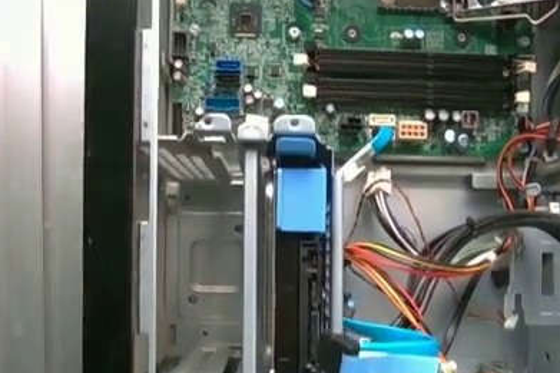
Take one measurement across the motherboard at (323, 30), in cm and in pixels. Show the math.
Actual span ≈ 24.5 cm
Endpoints: (172, 30), (533, 30)
Span in the image = 533 - 172 = 361 px
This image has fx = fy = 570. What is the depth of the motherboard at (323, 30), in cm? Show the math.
Depth = focal length · actual span / span in the image = 570 · 24.5 / 361 = 38.7 cm
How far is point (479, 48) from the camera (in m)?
0.386
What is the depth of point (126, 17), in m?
0.217
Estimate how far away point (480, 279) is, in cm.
40.4
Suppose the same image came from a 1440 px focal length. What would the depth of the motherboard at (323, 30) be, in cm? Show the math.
Depth = focal length · actual span / span in the image = 1440 · 24.5 / 361 = 97.7 cm
